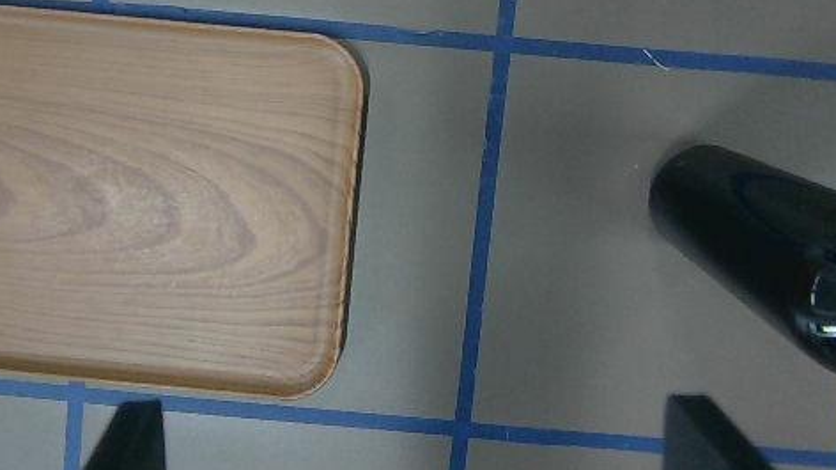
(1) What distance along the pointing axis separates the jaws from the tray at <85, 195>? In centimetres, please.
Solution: 34.1
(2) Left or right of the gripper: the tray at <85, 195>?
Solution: left
